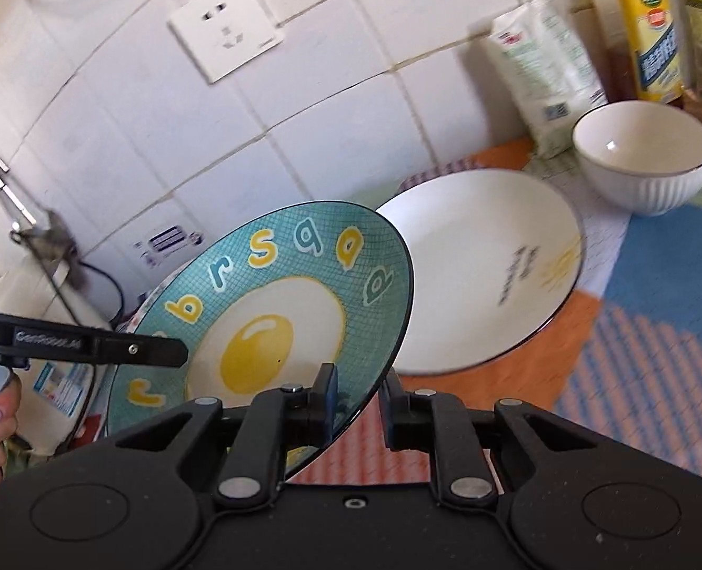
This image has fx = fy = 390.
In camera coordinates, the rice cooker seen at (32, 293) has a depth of 15.3 inches.
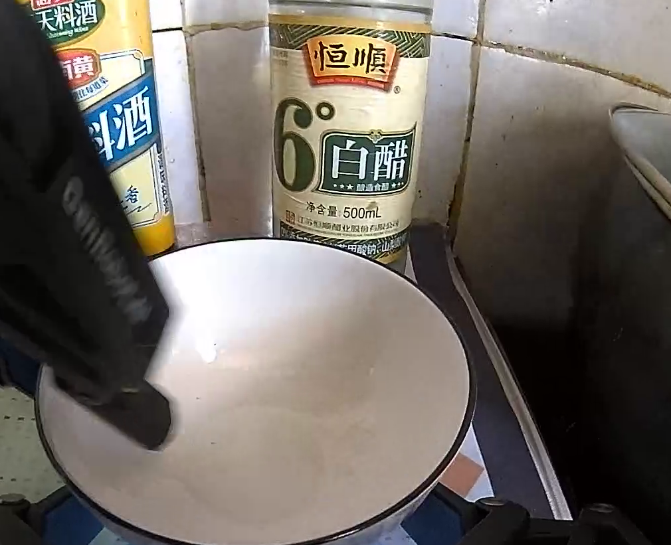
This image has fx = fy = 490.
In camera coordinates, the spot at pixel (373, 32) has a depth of 6.6 inches.
